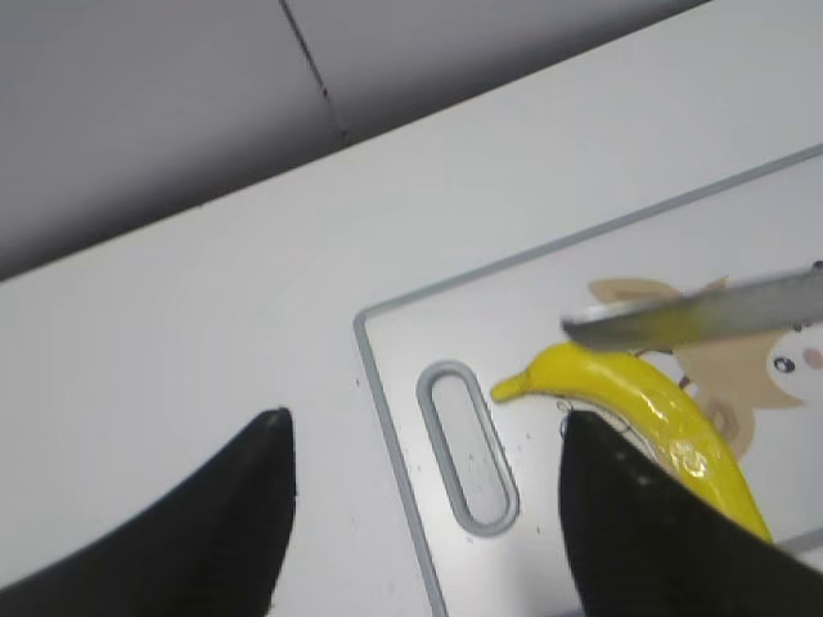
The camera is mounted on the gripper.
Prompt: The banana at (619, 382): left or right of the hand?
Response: Right

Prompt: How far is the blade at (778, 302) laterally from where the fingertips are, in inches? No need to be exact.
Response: 9 inches to the right

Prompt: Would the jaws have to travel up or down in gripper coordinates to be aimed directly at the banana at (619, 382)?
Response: Down

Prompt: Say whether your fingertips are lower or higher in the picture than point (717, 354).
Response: Lower

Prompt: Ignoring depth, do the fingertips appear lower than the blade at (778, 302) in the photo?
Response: Yes

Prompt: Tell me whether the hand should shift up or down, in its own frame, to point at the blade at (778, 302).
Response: Down

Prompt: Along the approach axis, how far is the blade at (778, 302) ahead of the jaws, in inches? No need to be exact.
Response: 11 inches

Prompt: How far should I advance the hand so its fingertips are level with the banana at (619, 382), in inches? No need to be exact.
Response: 9 inches

